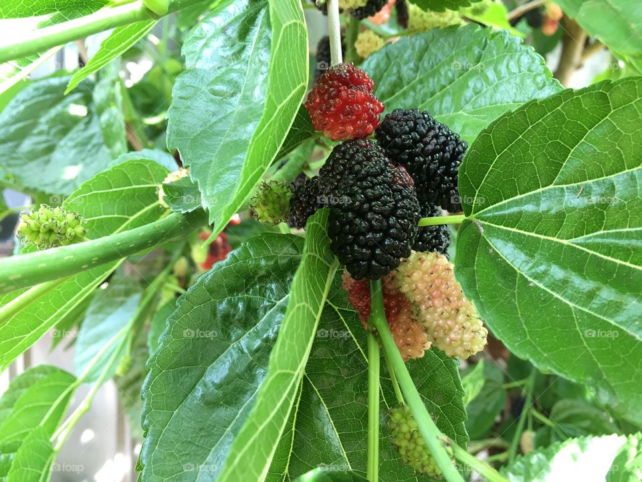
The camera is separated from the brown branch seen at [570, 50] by 29.1 centimetres.
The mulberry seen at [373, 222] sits 14.1 centimetres from the camera.
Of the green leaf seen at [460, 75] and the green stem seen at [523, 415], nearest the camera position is the green leaf.
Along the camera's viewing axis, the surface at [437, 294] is 14.9 centimetres out.
